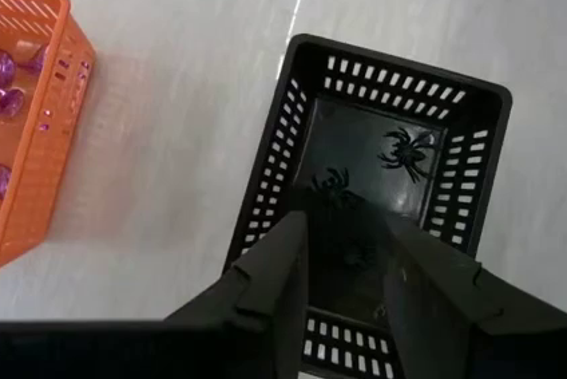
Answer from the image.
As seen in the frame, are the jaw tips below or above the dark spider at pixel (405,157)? The jaw tips appear below the dark spider at pixel (405,157) in the frame.
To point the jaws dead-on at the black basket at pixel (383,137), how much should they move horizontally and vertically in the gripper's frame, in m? The gripper should go 0.04 m to the right and 0.02 m down.
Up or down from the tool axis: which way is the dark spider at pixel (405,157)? For pointing at the dark spider at pixel (405,157), the required vertical shift in gripper coordinates is down.
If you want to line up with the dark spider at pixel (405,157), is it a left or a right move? Right!
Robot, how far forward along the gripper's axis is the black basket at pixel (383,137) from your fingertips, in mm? 151 mm more.
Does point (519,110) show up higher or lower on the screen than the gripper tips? In the photo, point (519,110) appears higher than the gripper tips.
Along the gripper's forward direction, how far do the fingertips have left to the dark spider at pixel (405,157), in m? Something like 0.15 m.
